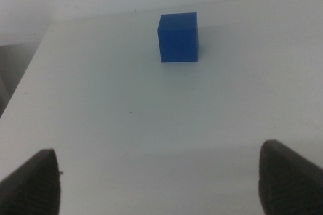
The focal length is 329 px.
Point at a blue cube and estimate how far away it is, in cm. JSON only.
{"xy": [178, 38], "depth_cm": 40.8}
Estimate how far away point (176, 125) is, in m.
0.336
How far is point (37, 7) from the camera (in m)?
0.601
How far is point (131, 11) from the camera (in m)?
0.604
